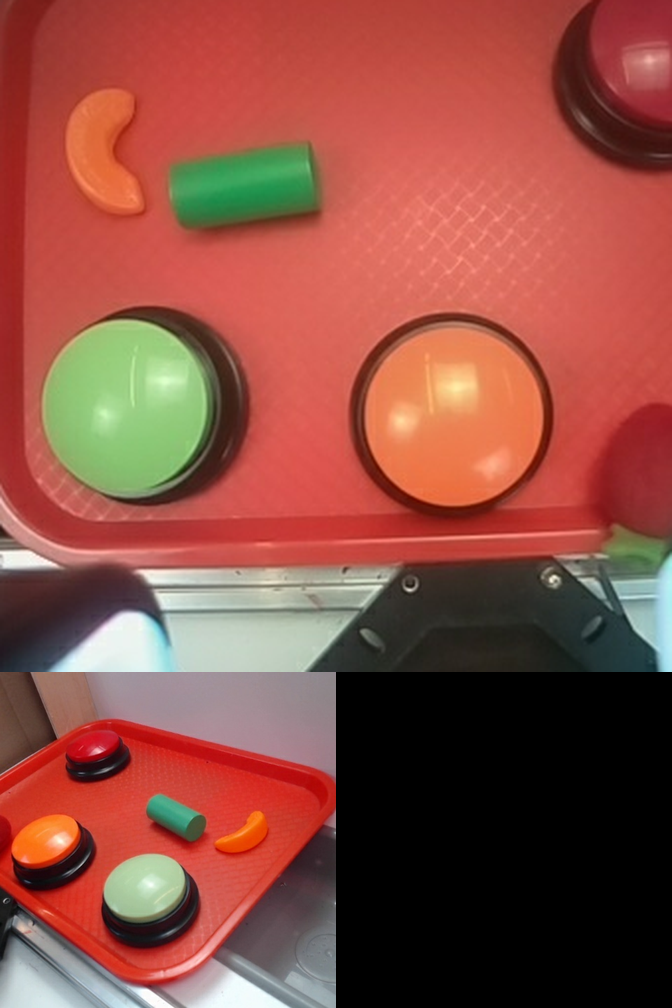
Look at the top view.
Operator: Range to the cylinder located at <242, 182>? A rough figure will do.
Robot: Maybe 27 cm.
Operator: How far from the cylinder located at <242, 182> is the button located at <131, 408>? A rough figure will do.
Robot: Straight line: 10 cm.
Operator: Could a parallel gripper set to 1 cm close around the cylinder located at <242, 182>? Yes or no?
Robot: no
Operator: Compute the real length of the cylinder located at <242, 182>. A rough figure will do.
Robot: close to 6 cm
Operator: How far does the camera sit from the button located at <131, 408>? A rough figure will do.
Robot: I'd say 26 cm.
